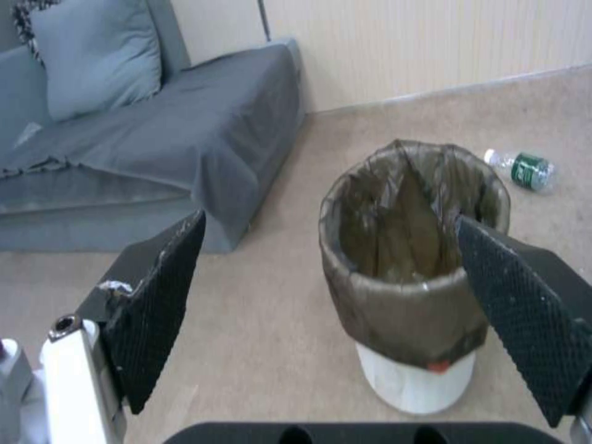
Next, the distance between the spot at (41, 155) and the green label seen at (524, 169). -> 153.5 cm
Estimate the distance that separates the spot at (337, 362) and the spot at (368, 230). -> 20.6 cm
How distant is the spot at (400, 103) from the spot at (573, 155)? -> 61.4 cm
